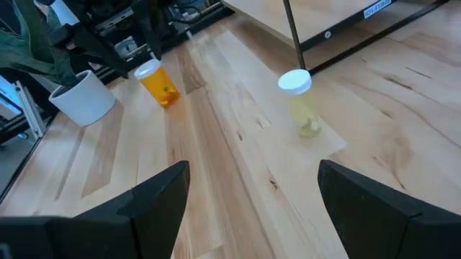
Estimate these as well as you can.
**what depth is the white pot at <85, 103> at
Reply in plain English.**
From the viewpoint of this photo, the white pot at <85, 103> is 45.1 centimeters away.

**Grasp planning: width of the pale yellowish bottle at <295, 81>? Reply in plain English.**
Side to side, the width of the pale yellowish bottle at <295, 81> is about 2.4 centimeters.

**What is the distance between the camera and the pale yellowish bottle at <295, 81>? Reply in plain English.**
The pale yellowish bottle at <295, 81> is at a depth of 19.0 centimeters.

